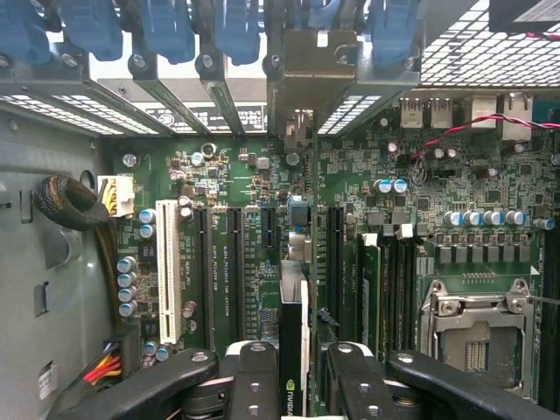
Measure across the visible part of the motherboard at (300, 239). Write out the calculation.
Real span ≈ 27.4 cm
Endpoints: (118, 224), (542, 261)
Apparent span = √((542 - 118)² + (261 - 224)²) = 426 px
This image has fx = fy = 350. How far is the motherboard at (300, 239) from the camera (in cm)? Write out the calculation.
Depth = focal length × real span / apparent span = 350 × 27.4 / 426 = 22.5 cm
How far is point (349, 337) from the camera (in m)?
0.22
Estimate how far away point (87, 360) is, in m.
0.19
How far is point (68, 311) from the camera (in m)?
0.18
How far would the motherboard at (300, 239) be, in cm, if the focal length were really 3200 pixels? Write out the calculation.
Depth = focal length × real span / apparent span = 3200 × 27.4 / 426 = 205.8 cm
